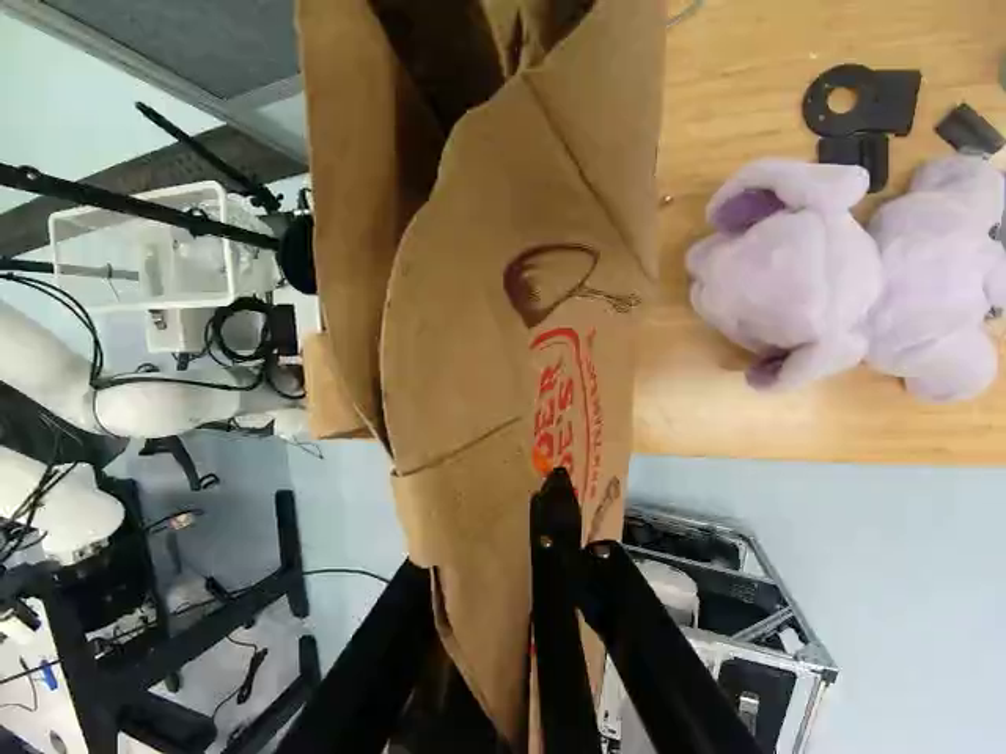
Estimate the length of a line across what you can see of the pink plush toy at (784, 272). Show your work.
True span ≈ 18.9 cm
Opposite edges: (770, 159), (799, 384)
Span in the image = √((799 - 770)² + (384 - 159)²) = 227 px
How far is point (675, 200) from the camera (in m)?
0.459
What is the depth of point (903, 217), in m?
0.324
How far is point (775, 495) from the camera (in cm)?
111.2
